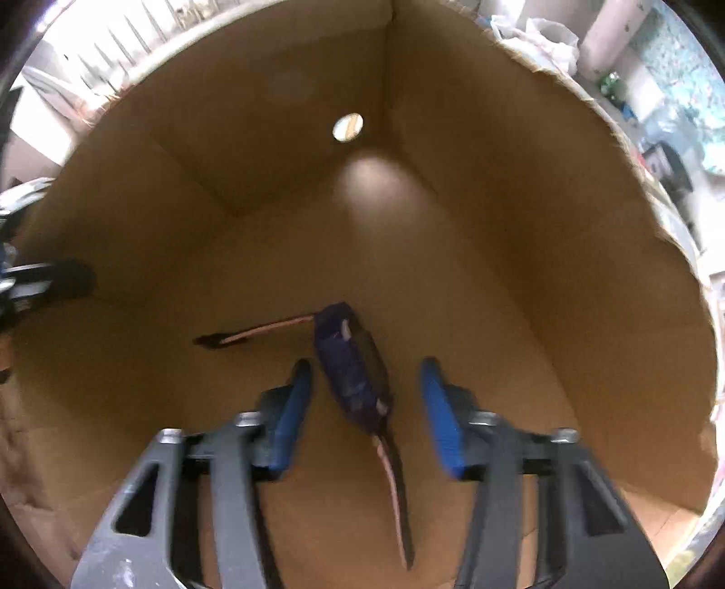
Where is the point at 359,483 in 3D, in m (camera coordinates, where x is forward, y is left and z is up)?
(0.125, 0.006, -0.099)

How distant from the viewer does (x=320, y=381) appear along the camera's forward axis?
134mm

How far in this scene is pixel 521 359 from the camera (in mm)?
136

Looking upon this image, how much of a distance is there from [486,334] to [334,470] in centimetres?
10.9

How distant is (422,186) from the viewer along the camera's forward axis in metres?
0.151

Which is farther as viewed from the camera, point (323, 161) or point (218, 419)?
point (323, 161)

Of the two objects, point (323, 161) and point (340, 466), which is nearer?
point (340, 466)

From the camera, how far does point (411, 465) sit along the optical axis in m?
0.127

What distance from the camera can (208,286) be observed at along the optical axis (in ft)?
0.468

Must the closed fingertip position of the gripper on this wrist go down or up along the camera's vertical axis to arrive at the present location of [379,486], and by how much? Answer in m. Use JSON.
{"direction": "down", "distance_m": 0.064}

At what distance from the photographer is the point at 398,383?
13.4 cm

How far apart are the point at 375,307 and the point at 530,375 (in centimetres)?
9.6

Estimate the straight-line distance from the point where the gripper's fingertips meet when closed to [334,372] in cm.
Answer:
2.8

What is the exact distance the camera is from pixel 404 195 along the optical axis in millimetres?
149

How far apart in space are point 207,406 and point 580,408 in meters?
0.221

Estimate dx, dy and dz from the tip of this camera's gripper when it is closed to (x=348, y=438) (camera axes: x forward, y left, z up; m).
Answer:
(0.000, 0.012, -0.035)

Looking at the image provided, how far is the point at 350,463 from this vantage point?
5.00 inches

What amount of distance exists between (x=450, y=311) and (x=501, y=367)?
4.2 cm

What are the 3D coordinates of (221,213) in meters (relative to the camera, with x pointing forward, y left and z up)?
(0.143, 0.088, 0.050)

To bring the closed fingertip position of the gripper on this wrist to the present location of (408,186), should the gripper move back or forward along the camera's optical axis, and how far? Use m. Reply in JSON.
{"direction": "forward", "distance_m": 0.021}

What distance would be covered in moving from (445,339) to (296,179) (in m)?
0.123

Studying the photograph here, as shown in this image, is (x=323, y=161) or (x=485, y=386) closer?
(x=485, y=386)

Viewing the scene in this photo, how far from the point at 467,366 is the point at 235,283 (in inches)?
5.23

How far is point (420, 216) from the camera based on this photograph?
0.147 m

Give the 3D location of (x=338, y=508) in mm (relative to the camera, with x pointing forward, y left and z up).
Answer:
(122, 18, -117)
